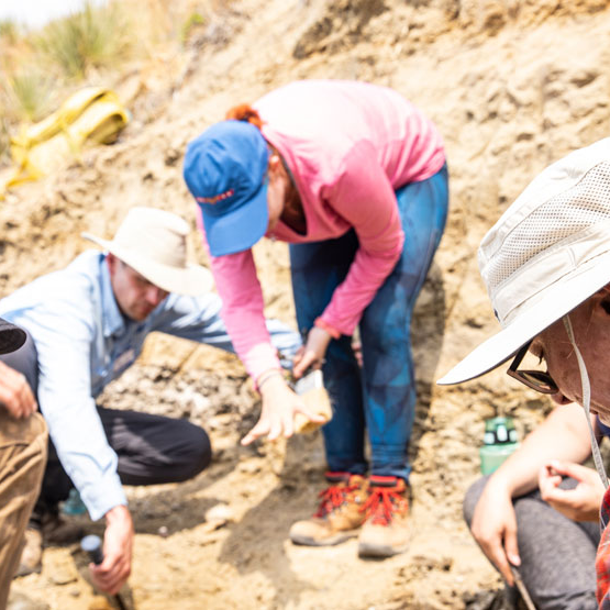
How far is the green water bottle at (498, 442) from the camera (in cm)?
290.8
